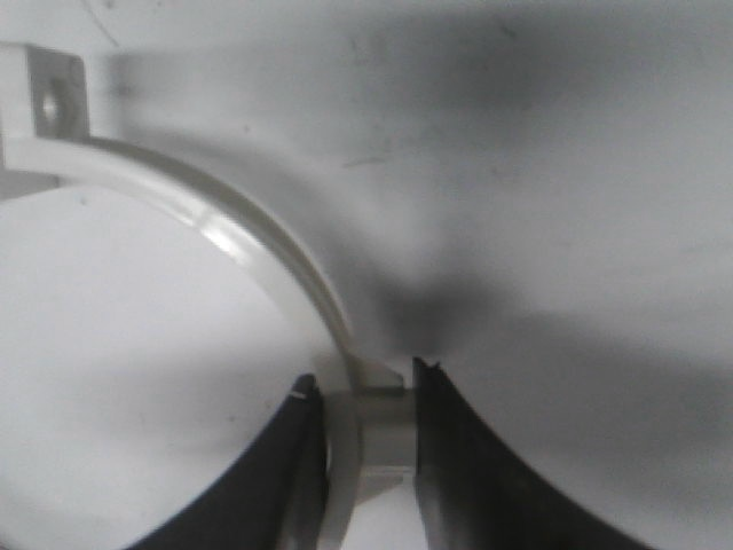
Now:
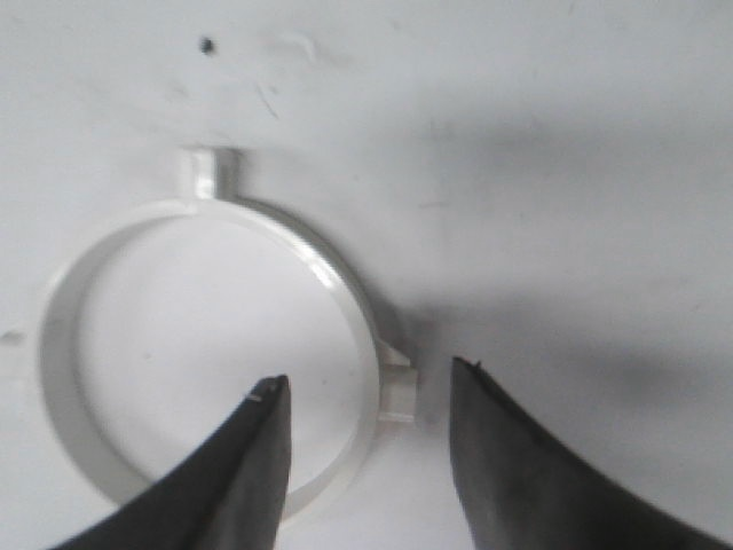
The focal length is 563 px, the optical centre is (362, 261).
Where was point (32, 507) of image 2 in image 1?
out of view
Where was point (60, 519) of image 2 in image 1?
out of view
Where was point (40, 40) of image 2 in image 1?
out of view
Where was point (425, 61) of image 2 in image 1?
out of view
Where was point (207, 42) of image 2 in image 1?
out of view
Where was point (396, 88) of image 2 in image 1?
out of view
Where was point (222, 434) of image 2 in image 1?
on the gripper
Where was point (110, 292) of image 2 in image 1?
out of view
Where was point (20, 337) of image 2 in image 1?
out of view
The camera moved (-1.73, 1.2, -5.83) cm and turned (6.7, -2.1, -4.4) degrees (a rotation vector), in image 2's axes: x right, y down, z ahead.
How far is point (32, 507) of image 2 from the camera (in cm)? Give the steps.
In image 1: out of view, so can't triangulate
Depth by eye: about 21.9 cm
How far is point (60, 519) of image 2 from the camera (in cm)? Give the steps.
In image 1: out of view, so can't triangulate
Depth by eye: about 21.9 cm
